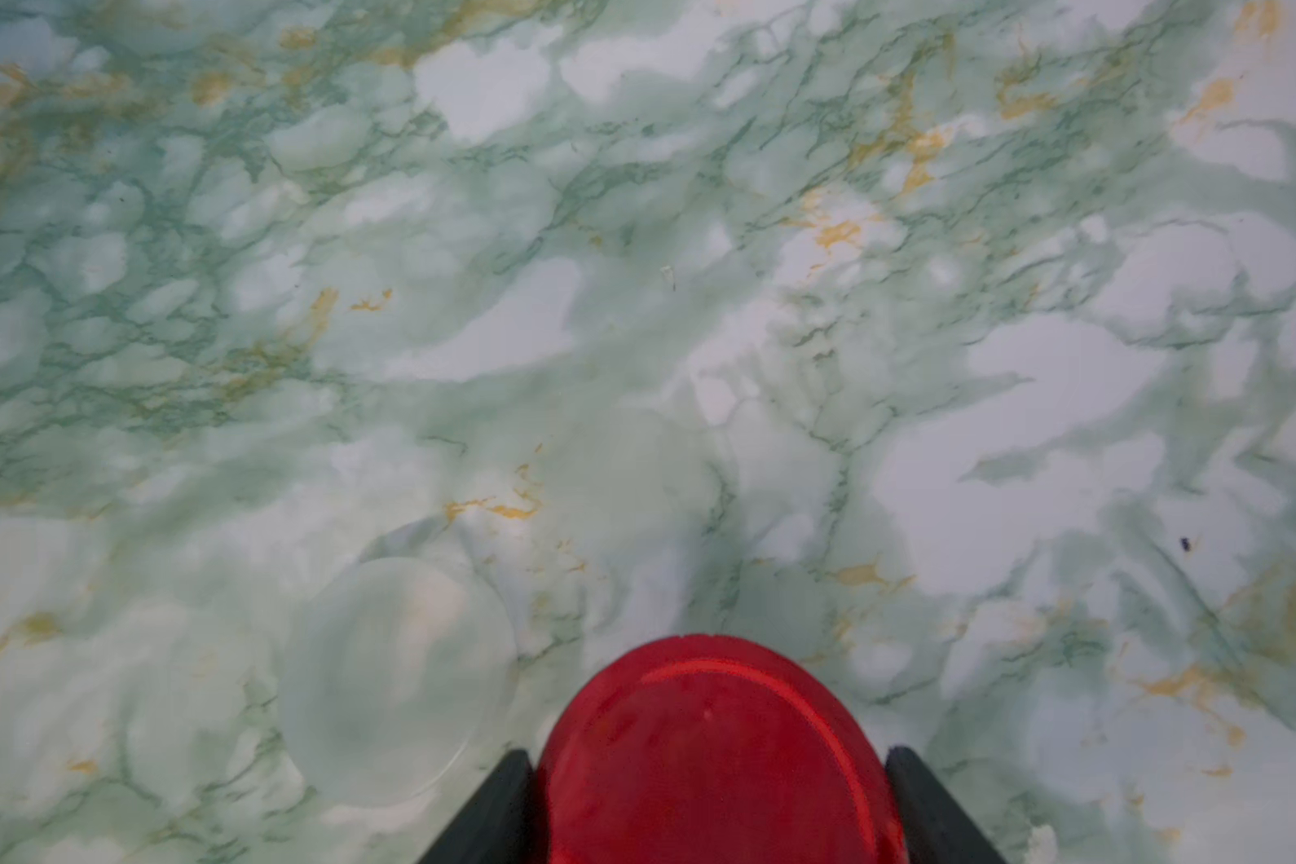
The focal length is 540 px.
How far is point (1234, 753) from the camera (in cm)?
13.2
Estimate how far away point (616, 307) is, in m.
0.169
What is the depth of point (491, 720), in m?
0.143
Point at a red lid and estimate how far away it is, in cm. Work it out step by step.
Position in the image: (724, 828)
Opposite edges: (544, 802), (892, 802)
Size in pixels = 892 − 544 = 348 px
Physical size ≈ 4.8 cm
Depth = focal length × physical size ÷ size in pixels = 540 × 4.8 ÷ 348 = 7.4 cm
